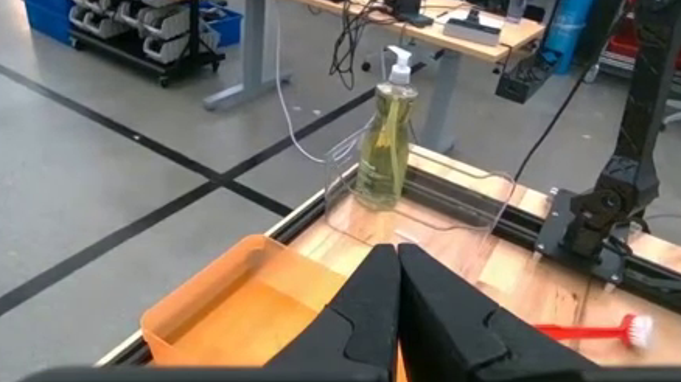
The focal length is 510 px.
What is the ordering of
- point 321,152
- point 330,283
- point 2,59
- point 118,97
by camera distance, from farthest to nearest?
point 2,59 → point 118,97 → point 321,152 → point 330,283

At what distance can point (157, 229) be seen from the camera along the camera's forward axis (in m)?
1.982

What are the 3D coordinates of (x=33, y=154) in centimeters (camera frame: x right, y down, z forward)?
(-138.0, -16.5, 228.3)

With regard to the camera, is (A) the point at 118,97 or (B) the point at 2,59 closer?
(A) the point at 118,97

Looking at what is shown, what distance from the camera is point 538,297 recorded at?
0.686 meters

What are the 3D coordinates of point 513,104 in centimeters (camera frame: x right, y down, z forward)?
(122.1, -60.8, 349.3)

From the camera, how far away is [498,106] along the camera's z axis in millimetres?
3427

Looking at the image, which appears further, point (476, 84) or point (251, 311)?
point (476, 84)

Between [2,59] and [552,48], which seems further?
[552,48]

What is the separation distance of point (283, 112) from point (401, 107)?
229.5 cm

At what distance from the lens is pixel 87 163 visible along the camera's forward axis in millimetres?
2279

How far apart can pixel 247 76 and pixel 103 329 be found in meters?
1.850

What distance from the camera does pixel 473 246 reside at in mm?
762

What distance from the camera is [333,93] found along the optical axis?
3255mm

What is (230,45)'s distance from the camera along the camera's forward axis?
11.627 ft

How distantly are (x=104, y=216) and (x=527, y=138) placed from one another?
93.78 inches

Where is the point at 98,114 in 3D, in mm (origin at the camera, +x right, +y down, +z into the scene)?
(-1268, -405, 2660)

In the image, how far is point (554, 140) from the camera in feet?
10.180

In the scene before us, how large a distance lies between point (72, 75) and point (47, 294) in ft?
5.930

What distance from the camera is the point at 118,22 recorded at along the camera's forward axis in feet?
10.040

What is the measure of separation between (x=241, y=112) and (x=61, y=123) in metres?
0.913

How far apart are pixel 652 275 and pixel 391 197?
1.329 ft

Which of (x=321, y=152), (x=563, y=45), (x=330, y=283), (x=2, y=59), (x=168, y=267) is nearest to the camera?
(x=330, y=283)
